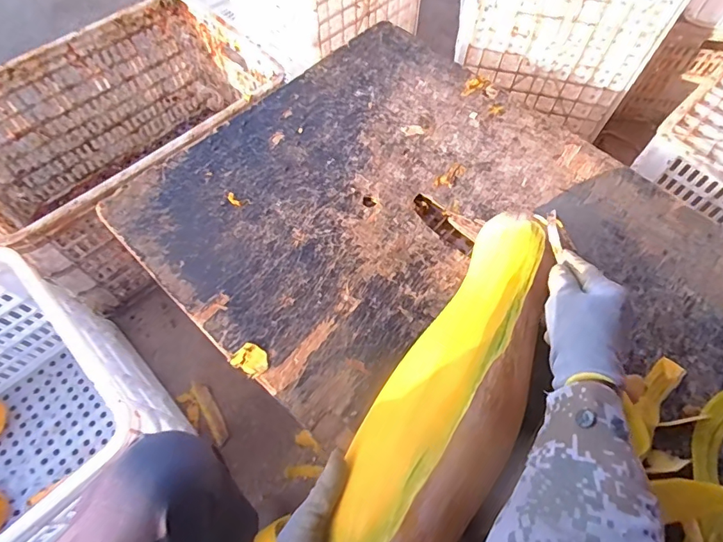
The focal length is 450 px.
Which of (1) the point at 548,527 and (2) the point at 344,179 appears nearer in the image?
(1) the point at 548,527

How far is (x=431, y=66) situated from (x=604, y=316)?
1.872ft

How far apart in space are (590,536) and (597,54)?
85.7cm

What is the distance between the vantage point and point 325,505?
0.394 metres

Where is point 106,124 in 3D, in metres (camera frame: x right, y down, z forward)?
(-0.549, -0.317, 0.971)

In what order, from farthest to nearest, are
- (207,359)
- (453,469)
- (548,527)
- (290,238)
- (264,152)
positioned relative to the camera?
(207,359) → (264,152) → (290,238) → (453,469) → (548,527)

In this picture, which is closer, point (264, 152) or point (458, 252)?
point (458, 252)

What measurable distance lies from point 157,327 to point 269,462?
34.1 cm

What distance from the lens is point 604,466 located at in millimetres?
327

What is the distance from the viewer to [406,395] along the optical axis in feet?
1.384

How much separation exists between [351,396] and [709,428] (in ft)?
1.354

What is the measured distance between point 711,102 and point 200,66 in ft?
3.407

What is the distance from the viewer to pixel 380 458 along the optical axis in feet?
1.295

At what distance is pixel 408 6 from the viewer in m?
1.073

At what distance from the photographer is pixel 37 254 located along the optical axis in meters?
0.678

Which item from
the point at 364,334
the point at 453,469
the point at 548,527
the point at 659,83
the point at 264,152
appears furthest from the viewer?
the point at 659,83

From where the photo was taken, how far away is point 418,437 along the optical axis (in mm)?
392

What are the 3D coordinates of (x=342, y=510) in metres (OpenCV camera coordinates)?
(-0.015, 0.203, 0.391)

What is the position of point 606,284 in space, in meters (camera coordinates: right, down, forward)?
(0.230, 0.012, 0.418)

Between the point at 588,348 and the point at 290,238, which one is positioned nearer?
the point at 588,348

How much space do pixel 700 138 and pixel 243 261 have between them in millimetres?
774

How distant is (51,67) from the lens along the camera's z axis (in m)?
0.821

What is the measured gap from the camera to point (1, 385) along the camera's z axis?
81.8cm
